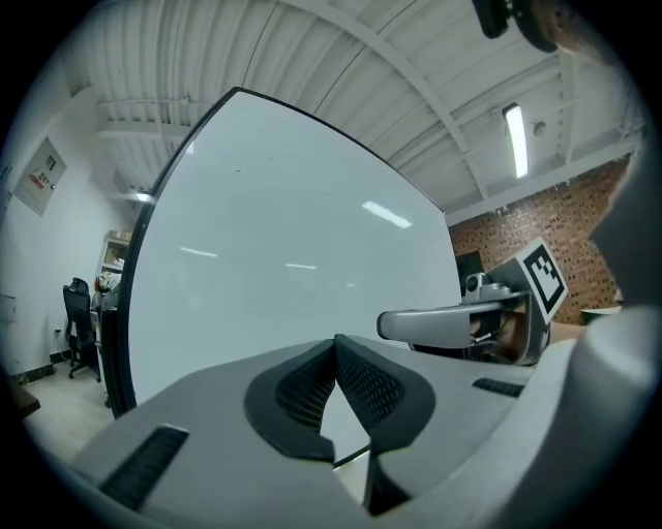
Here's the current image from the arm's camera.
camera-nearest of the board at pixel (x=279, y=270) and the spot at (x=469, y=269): the board at pixel (x=279, y=270)
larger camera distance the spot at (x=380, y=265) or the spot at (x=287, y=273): the spot at (x=380, y=265)
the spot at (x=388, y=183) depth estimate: 444 millimeters
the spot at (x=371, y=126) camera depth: 1158 millimeters
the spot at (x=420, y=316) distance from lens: 101 millimeters
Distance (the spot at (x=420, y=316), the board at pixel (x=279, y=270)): 182 millimeters
